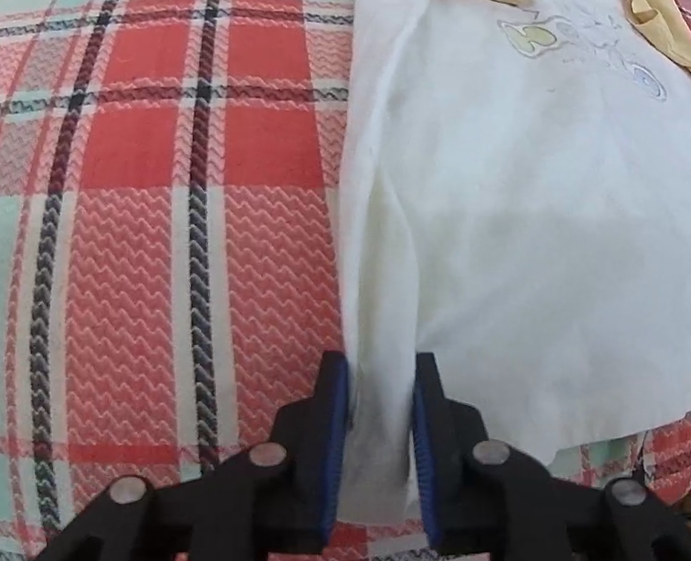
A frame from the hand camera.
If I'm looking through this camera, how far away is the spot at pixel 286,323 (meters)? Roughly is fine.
0.13 m
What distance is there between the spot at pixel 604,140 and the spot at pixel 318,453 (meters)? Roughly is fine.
0.19 m
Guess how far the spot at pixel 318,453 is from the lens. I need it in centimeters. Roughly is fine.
8 cm
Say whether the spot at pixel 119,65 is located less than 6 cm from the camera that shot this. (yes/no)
No
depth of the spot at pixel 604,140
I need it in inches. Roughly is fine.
7 in
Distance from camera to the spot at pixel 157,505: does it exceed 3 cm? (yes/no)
Yes
